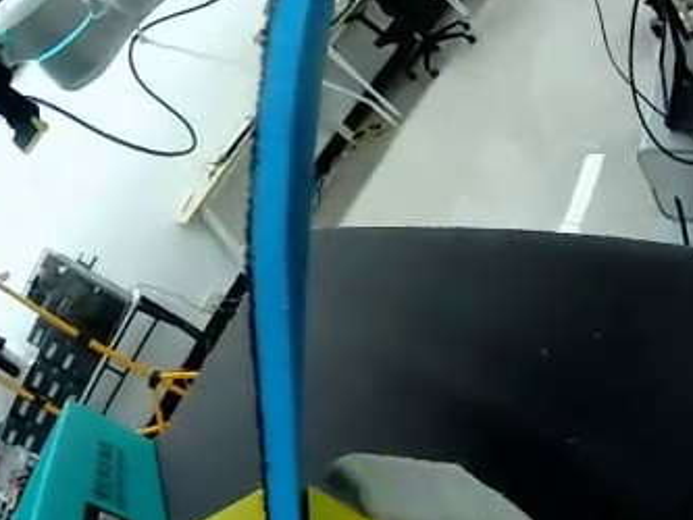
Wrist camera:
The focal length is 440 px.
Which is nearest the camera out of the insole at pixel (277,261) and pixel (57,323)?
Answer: The insole at pixel (277,261) is closer.
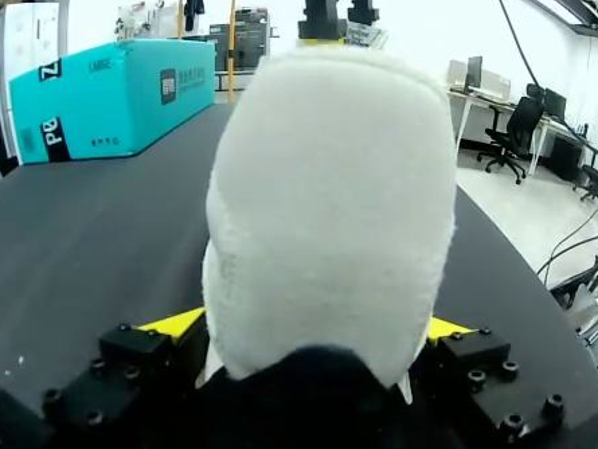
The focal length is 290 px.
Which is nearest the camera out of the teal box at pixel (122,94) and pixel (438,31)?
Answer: The teal box at pixel (122,94) is closer.
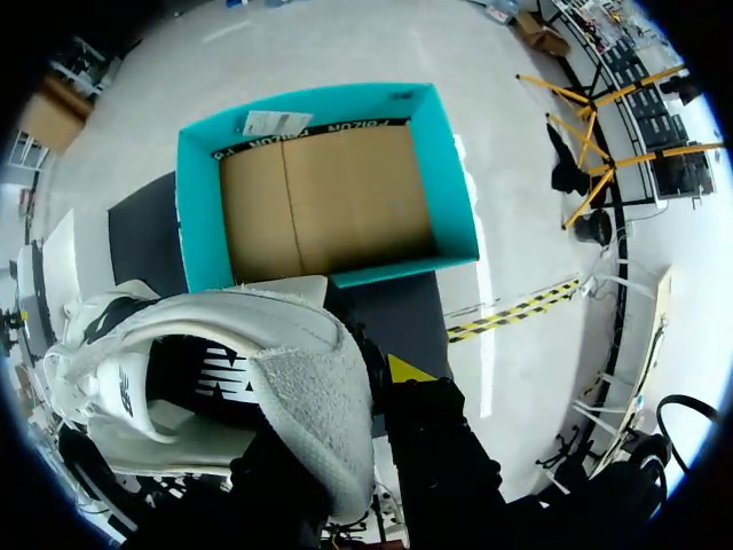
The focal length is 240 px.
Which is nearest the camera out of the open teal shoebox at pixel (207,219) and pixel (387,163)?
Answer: The open teal shoebox at pixel (207,219) is closer.
